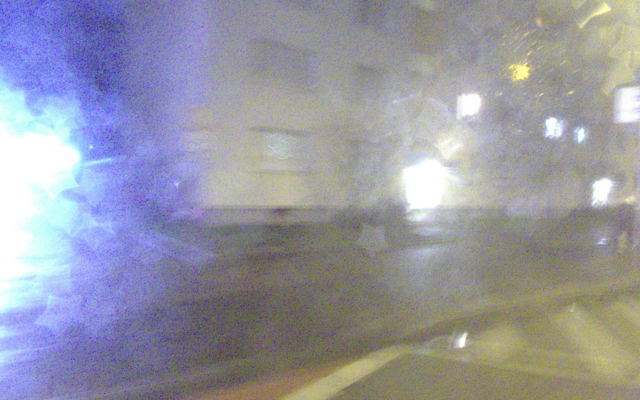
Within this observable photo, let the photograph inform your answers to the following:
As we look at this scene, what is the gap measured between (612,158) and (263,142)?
89.2 feet

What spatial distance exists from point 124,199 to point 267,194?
532cm

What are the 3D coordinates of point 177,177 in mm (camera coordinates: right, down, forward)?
(-4659, -705, 14137)

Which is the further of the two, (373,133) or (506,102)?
(506,102)

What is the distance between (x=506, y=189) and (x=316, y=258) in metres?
16.7

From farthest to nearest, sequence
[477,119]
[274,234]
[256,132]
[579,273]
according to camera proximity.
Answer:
[477,119]
[256,132]
[274,234]
[579,273]

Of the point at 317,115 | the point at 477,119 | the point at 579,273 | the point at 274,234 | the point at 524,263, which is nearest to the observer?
the point at 579,273

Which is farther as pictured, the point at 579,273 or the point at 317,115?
the point at 317,115

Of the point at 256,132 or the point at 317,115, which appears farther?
the point at 317,115

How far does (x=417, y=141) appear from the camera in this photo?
1885 cm

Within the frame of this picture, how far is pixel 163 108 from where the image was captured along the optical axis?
16784 millimetres

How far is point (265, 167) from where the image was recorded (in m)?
14.3

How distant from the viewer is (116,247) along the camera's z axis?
363 inches

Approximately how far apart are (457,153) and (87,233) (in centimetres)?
1544

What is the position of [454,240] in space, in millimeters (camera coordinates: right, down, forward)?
(3957, 1130, 12693)

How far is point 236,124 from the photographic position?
44.1 feet

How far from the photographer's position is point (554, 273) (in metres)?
8.07

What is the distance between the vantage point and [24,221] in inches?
596

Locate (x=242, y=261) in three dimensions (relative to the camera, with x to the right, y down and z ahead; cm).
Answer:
(-143, 110, 804)

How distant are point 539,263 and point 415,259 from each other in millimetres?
2623

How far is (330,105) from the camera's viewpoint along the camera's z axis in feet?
51.1

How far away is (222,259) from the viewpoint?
7.96 meters

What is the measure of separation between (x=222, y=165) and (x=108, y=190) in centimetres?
483
